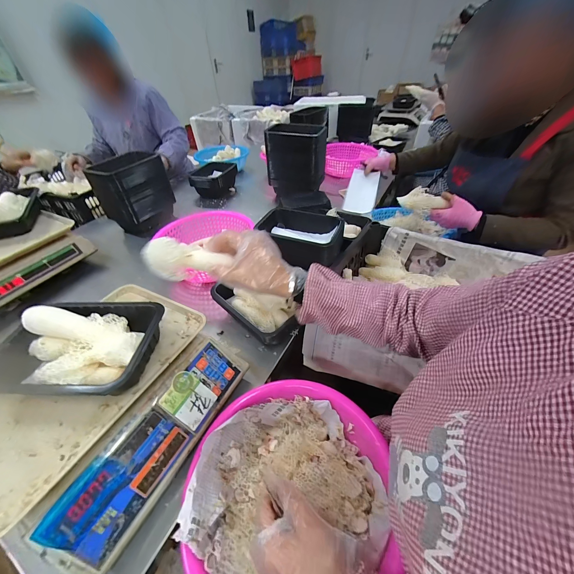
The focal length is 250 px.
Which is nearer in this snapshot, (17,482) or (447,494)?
(447,494)

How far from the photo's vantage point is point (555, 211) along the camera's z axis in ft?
1.919

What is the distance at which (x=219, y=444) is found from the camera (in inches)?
15.66

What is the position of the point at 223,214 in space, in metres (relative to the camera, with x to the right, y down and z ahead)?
(-0.203, -0.233, 0.815)

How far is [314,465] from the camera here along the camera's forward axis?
0.391 metres

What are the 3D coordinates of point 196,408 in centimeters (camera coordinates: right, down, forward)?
(-14.6, 19.6, 40.9)

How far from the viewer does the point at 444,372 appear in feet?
0.929

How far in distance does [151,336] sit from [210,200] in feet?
2.807

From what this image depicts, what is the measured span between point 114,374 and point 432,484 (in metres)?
0.401

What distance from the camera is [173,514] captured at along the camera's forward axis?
1.208 ft

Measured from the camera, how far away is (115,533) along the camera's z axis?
31.2cm

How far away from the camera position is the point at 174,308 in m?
0.488

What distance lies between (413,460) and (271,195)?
1087 mm

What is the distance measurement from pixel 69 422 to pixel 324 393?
0.372 m

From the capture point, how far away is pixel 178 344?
427mm

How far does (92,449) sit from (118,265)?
67.8 cm

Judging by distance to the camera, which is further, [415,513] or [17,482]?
[17,482]

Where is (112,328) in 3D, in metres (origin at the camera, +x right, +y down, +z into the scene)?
(-0.267, 0.064, 0.389)

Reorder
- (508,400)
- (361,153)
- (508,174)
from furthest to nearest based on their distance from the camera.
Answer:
(361,153) → (508,174) → (508,400)

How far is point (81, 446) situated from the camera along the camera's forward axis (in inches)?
12.56

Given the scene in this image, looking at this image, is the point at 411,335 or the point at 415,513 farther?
the point at 411,335

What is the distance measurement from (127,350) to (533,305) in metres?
0.464

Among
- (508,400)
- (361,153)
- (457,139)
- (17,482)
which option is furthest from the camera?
(361,153)
